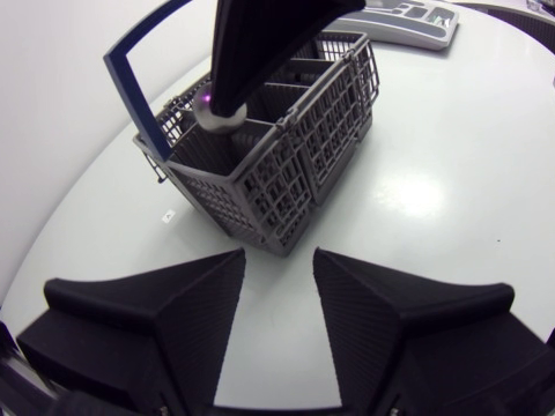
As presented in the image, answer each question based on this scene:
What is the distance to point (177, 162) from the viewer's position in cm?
18.7

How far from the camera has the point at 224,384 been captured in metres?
0.18

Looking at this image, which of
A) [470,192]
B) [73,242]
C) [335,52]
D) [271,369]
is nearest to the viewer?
[271,369]

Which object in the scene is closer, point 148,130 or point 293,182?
point 148,130

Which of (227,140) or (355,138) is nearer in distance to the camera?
(227,140)

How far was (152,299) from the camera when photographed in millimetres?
45

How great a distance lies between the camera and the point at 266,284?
22.9 cm

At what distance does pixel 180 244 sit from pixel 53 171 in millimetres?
452

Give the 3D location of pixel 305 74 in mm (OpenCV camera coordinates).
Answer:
(29, -135, 241)

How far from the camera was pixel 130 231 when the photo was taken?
1.063ft

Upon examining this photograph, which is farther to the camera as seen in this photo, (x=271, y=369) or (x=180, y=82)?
(x=180, y=82)

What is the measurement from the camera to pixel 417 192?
233 mm

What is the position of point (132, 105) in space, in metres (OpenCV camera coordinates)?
(-0.091, -0.062, 0.137)

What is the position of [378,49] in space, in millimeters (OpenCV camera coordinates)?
(200, -309, 419)

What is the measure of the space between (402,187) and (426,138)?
0.271ft

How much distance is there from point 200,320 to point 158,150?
0.14 metres

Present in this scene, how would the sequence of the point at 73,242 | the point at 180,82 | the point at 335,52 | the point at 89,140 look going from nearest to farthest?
the point at 335,52
the point at 73,242
the point at 89,140
the point at 180,82

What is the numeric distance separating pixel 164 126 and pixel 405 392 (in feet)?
0.89

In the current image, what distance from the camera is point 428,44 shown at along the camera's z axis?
1.172 ft

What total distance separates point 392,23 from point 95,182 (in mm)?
720

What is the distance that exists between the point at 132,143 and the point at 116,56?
16.41 inches

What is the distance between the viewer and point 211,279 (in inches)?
2.78

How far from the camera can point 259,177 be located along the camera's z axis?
16.0 cm
